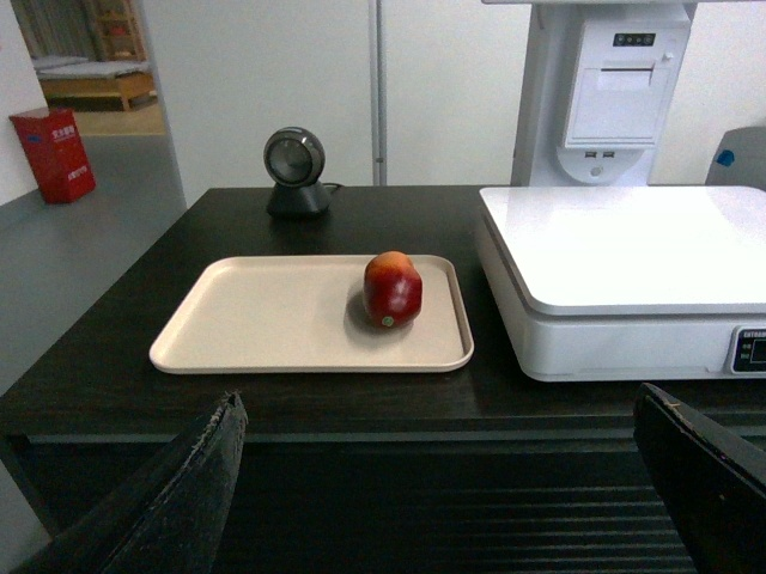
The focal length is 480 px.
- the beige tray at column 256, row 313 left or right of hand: Left
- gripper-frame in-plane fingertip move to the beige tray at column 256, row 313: Left by 0.156 meters / down by 0.209 meters
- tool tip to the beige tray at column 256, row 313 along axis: 0.362 meters
